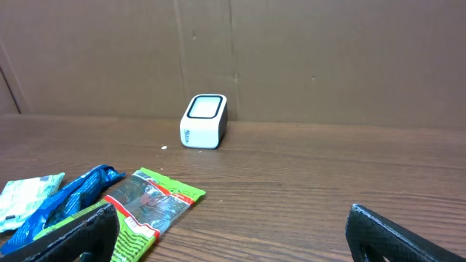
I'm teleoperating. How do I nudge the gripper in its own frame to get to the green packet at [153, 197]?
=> left 121 mm / down 175 mm / forward 215 mm
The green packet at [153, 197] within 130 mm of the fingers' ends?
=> no
